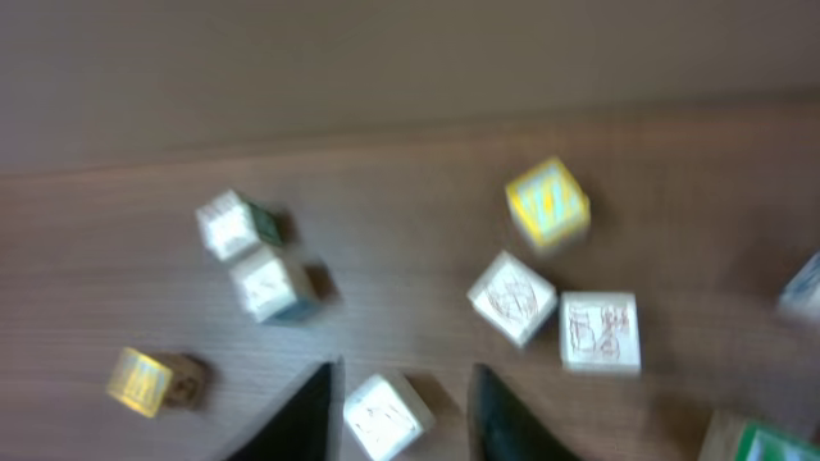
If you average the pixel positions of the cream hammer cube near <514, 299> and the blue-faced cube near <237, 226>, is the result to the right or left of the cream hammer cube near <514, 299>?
left
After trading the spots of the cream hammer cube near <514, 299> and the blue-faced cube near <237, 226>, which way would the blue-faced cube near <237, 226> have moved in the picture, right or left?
right
